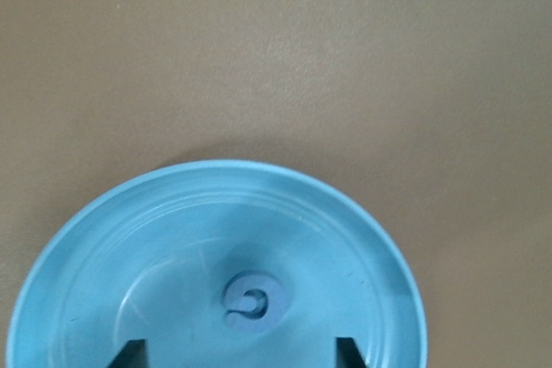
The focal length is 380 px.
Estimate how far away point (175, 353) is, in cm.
20.0
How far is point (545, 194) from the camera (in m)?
0.208
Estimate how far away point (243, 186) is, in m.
0.178
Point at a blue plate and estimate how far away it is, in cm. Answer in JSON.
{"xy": [142, 265], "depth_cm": 19.1}
